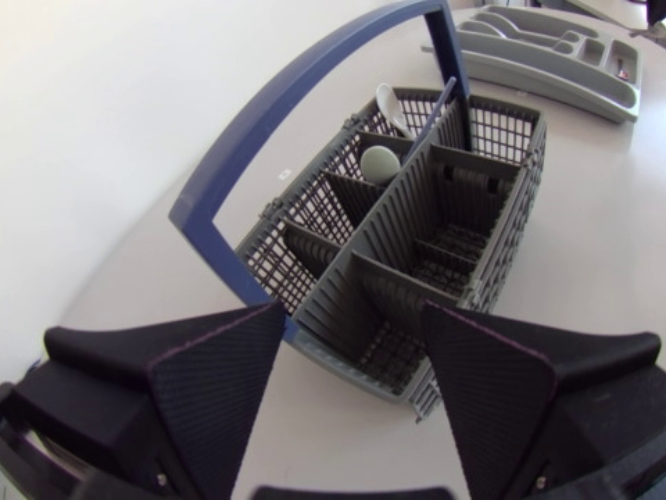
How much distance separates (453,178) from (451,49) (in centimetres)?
9.7

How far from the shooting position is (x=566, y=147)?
0.282m

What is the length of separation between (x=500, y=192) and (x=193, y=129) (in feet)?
1.958

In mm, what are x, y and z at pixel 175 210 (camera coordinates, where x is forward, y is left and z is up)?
(101, 56, 13)

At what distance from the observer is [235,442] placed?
0.239 ft

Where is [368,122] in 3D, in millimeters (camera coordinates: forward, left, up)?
(252, -30, 108)

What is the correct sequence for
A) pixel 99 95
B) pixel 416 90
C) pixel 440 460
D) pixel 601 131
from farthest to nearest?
1. pixel 99 95
2. pixel 601 131
3. pixel 416 90
4. pixel 440 460

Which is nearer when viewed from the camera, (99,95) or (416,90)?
(416,90)

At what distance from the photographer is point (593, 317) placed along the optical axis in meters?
0.190

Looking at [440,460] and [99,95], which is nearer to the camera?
[440,460]

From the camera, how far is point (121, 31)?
374mm

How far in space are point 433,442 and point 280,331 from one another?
6.88 inches

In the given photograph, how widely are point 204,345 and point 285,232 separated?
17.2 cm

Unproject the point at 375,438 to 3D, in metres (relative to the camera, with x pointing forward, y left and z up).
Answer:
(0.216, -0.031, -0.149)

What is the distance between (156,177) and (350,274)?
0.559 metres

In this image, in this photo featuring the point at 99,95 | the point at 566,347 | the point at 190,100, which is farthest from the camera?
the point at 190,100

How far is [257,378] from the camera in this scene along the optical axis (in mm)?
87

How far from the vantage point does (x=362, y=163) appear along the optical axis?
0.205 m

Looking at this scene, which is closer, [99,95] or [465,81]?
[465,81]

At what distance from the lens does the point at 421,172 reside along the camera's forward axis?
21.1 cm

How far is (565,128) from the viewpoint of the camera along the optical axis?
29.7cm

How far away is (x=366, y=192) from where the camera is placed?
0.218 m

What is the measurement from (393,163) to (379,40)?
0.636 m
